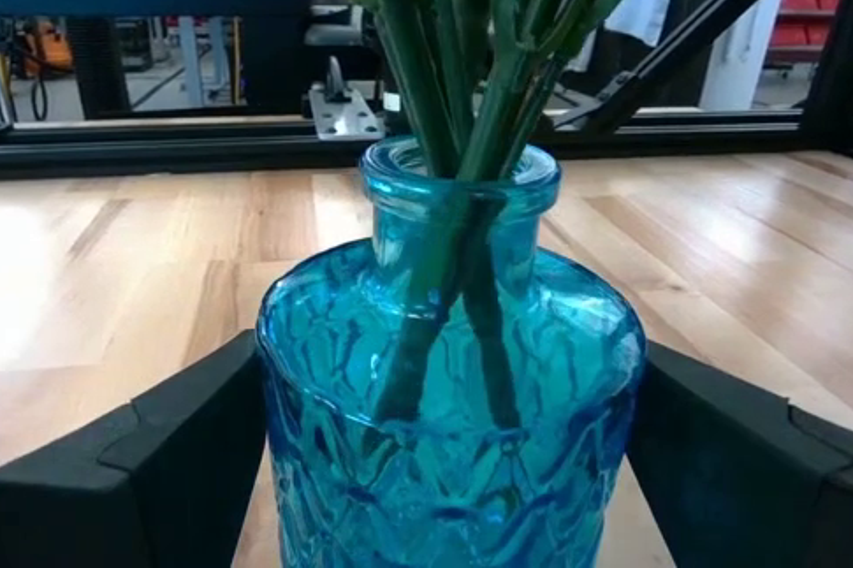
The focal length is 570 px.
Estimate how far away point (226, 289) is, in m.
0.261
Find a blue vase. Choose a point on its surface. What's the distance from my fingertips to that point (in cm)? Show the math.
Where the fingertips would meet: at (442, 356), depth ≈ 11.0 cm
Blue vase: at (452, 377), depth ≈ 7.7 cm
Ahead = object depth - fingertip depth = 7.7 - 11.0 = -3.3 cm
Right of the fingertips ≈ -0.2 cm
Down from the fingertips ≈ -0.3 cm
Straight-line distance = √(ahead² + right² + down²) = √((-3.3)² + (-0.2)² + (-0.3)²) = 3.3 cm
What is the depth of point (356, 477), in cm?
7.9
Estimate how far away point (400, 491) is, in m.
0.078
